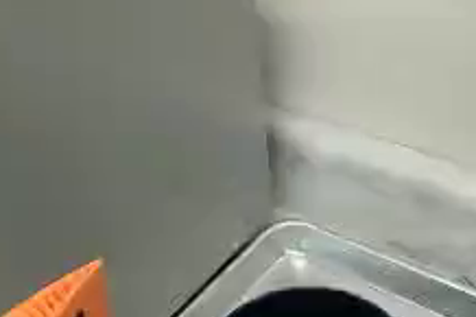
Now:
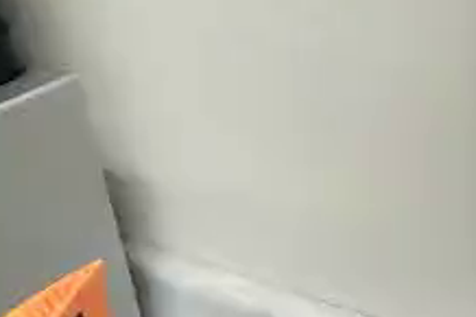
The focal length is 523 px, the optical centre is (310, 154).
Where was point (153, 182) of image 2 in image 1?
[293, 23]
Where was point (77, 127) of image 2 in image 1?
out of view
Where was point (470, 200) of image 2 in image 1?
out of view
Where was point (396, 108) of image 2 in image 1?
out of view
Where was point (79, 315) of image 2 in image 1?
on the gripper
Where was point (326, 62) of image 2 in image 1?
out of view
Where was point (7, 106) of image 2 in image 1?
out of view
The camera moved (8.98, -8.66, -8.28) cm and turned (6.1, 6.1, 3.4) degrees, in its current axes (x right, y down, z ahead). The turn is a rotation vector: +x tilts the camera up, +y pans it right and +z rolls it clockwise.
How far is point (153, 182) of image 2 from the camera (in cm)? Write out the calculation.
In image 1: (293, 23)
Lens distortion: small
With the camera's turn undone = (293, 23) rotated by (-6.1, -6.1, -3.4) degrees = (232, 83)
Disparity in y = 83 - 182 = -99 px
Pixels from centre = 83 - 154 = -71 px
Depth = (focal length · move down - pixels from centre · move ahead) / disparity = (523 · (-8.66) - (-71) · (-8.28)) / (-99) = (-4529.18 - 587.88) / (-99) = -5117.06 / (-99) = 51.7 cm
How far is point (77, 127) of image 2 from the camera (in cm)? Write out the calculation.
In image 1: out of view, so can't triangulate
Estimated depth ≈ 39.9 cm
